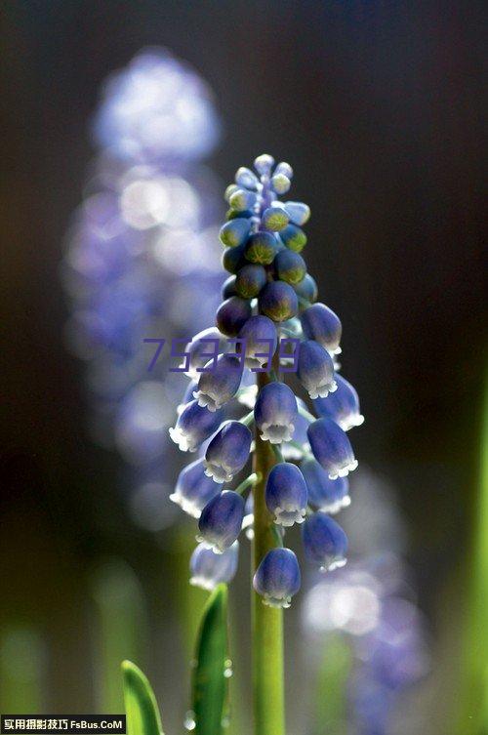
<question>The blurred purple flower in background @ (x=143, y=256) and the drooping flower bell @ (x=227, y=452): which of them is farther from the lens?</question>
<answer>The blurred purple flower in background is further away.</answer>
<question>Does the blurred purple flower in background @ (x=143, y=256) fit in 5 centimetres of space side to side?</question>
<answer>Yes</answer>
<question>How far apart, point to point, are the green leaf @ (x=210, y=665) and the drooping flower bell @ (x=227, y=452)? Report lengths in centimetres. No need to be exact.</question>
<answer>About 2 centimetres.</answer>
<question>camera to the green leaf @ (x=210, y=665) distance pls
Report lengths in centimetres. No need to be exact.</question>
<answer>The camera is 12 centimetres from the green leaf @ (x=210, y=665).</answer>
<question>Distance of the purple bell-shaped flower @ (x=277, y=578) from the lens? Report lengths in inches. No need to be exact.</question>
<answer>Somewhere near 4 inches.</answer>
